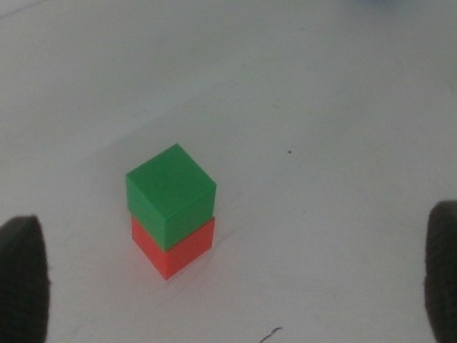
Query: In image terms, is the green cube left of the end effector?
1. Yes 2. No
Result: 1
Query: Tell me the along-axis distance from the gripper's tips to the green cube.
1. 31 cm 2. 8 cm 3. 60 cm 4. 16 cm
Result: 1
